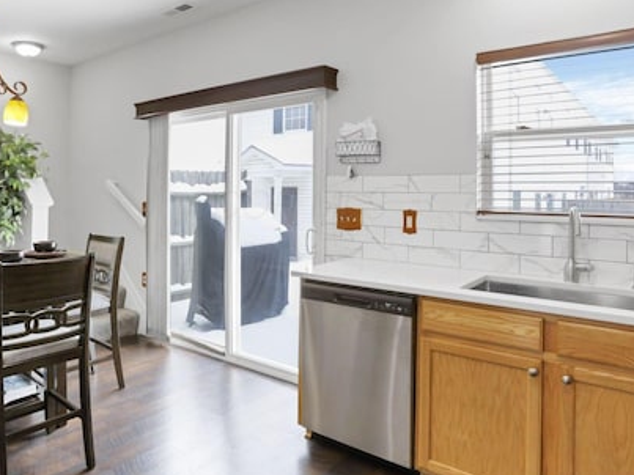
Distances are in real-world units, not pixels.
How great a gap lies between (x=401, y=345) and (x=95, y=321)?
9.12ft

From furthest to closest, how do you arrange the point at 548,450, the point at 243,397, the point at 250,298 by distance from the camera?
the point at 250,298 → the point at 243,397 → the point at 548,450

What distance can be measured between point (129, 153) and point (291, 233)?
206 centimetres

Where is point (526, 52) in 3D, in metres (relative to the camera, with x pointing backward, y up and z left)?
(-2.50, 0.89, -1.00)

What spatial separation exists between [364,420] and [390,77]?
1.84 metres

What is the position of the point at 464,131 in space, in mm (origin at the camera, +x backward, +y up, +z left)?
(-2712, 559, -768)

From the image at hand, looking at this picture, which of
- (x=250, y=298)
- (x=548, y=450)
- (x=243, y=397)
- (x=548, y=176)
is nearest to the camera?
(x=548, y=450)

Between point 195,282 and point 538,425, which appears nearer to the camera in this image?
point 538,425

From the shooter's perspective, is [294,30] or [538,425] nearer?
[538,425]

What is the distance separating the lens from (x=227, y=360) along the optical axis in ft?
12.8

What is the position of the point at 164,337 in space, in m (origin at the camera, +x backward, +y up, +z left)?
(-4.39, -0.85, 1.31)

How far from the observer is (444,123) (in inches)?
109

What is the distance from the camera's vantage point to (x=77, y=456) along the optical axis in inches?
98.8

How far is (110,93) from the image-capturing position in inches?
189

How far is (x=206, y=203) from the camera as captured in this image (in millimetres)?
4096

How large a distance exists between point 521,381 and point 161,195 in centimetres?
323

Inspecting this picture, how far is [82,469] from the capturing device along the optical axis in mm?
2390

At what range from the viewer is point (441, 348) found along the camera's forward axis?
2.26 meters

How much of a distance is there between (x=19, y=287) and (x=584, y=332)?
2.22 m

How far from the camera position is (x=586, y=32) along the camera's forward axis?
2371 millimetres

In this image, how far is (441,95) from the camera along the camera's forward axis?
2.78 m

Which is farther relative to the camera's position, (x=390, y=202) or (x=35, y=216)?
(x=35, y=216)

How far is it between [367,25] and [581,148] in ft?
4.52
